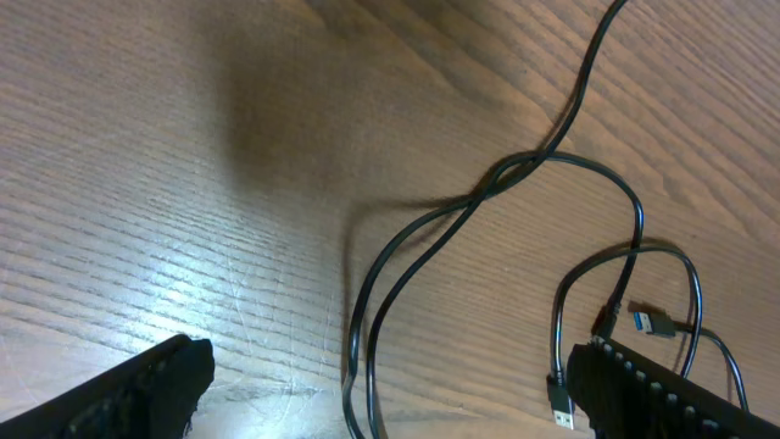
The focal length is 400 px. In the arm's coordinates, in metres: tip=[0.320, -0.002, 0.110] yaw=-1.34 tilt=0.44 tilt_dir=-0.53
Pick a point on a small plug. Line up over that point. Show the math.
Small plug: at (653, 322)
Going straight down, the gripper lands at: (320, 251)
Error right in the image ≈ 0.236 m
Error up in the image ≈ -0.065 m
Image right, in the arm's axes = (cos(yaw), sin(yaw)) = (cos(-1.34), sin(-1.34)) = (0.229, -0.973)
Image up, in the arm's axes = (-sin(yaw), cos(yaw)) = (0.973, 0.229)
Move = error right × image right + error up × image up = 0.236 × (0.229, -0.973) + (-0.065) × (0.973, 0.229) = (-0.009, -0.245) m
New position = tip + move = (0.320, -0.002) + (-0.009, -0.245) = (0.311, -0.247) m
Distance to move = √((-0.009)² + (-0.245)²) = 0.245 m
Lined up already (within 0.02 m)? 0.245 ≥ 0.02, so no
